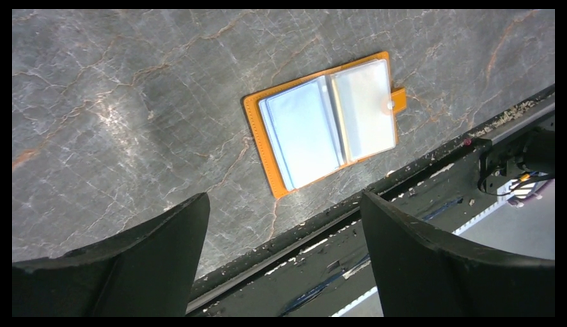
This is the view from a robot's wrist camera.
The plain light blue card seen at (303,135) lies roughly 12.4 centimetres from the fingertips.
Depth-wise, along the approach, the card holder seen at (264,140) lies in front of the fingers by 9.9 centimetres.
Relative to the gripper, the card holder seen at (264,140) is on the left.
